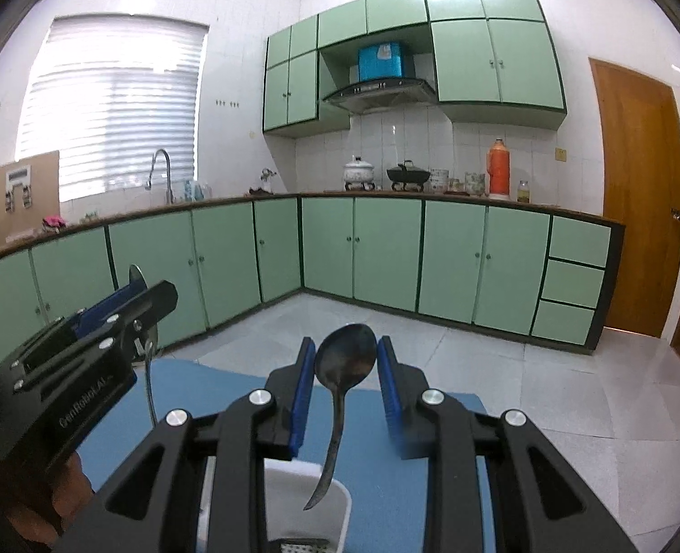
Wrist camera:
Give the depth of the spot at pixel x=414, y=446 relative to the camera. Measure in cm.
approx. 6.4 cm
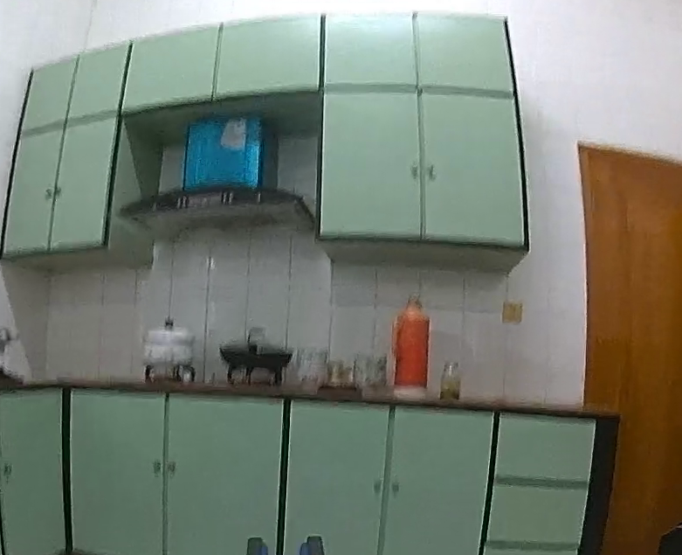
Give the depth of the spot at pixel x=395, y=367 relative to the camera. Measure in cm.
approx. 191.7 cm
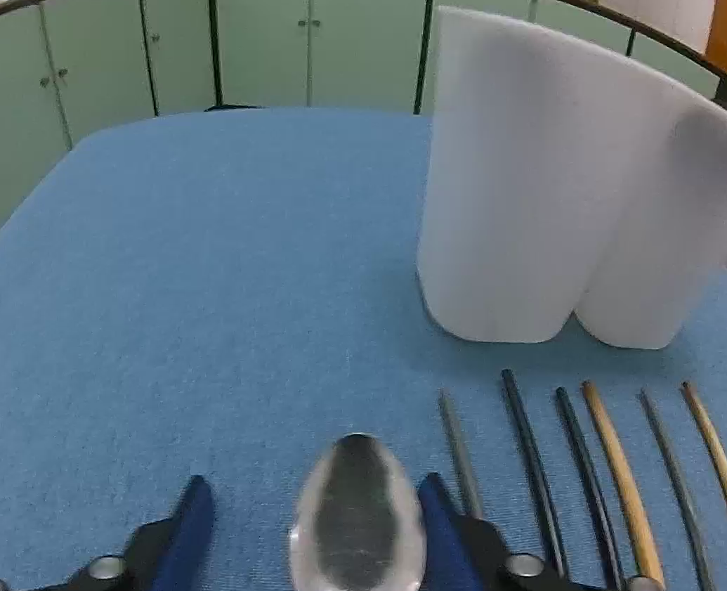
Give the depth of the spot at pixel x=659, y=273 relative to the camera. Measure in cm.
approx. 15.1 cm
